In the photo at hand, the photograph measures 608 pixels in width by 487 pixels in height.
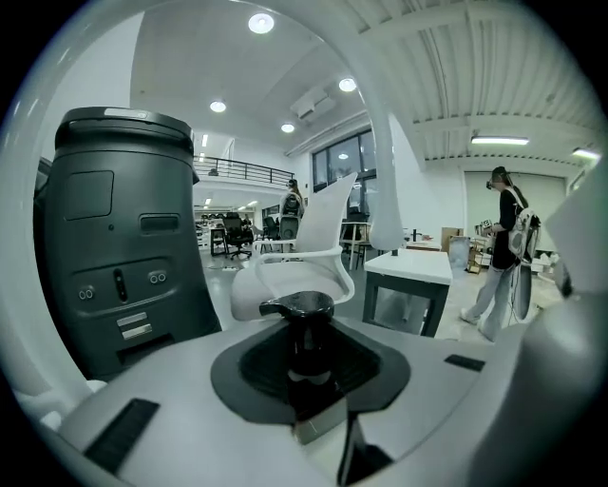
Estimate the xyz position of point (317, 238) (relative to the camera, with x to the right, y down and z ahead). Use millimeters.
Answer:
(59, -31, 668)

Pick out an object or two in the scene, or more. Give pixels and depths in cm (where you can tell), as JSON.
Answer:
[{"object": "small dark bottle", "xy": [301, 346], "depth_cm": 9.7}, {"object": "dark grey machine", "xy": [124, 238]}]

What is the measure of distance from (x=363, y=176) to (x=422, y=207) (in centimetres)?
248.2

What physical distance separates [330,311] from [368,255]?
118.60 inches

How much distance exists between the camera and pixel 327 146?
5903mm

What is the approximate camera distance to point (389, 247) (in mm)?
104

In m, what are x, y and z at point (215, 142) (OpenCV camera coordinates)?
(-3.841, -4.395, 4.773)

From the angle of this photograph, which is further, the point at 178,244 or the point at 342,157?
the point at 342,157

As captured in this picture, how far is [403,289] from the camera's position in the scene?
582mm

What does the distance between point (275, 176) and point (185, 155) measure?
23.171ft

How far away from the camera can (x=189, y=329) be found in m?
0.380

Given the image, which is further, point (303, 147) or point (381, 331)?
point (303, 147)

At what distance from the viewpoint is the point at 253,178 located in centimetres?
600.7

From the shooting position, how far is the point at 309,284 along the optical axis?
1.766 feet

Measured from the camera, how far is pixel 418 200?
3402 mm

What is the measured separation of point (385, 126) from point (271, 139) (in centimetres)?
778.4

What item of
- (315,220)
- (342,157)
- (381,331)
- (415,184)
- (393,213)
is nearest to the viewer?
(381,331)

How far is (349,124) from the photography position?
14.778 ft
